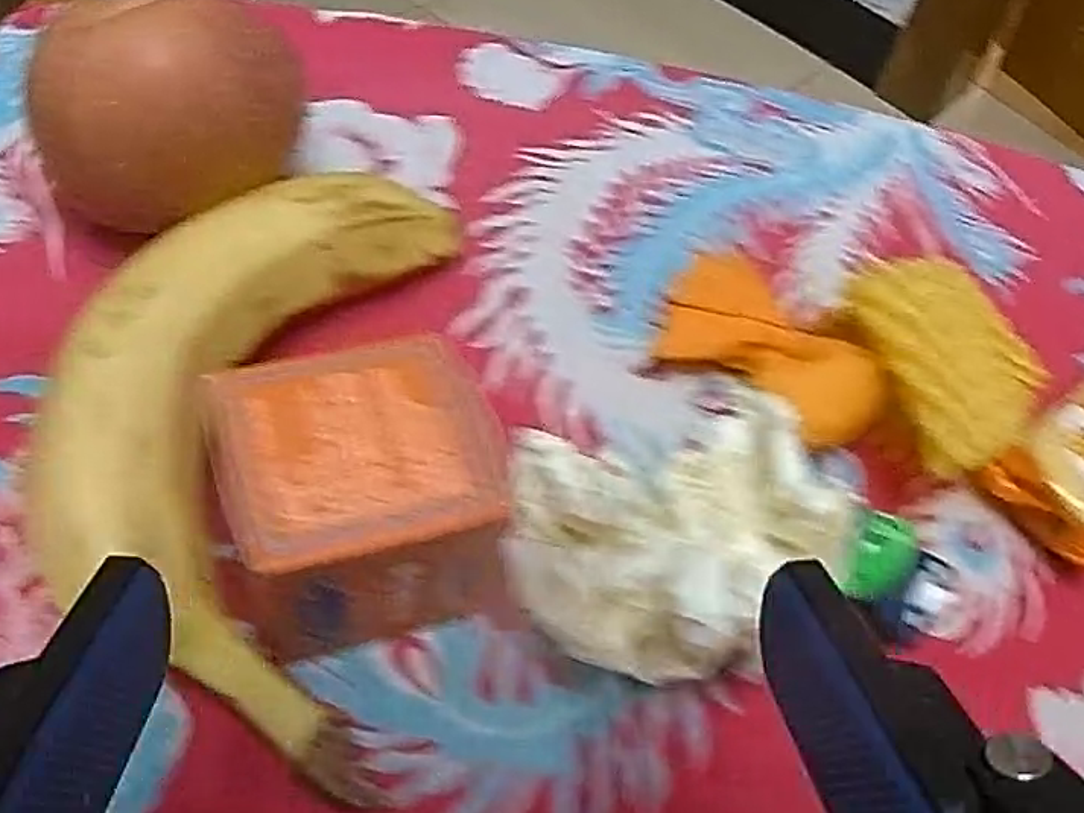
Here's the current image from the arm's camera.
Query: In the wrist camera image, does the banana at (114, 467) need to be moved right or left to be at the orange carton at (359, 473)?
Result: Right.
Query: Is the orange carton at (359, 473) too wide to fit in the gripper, which opens to 0.03m?
Result: Yes.
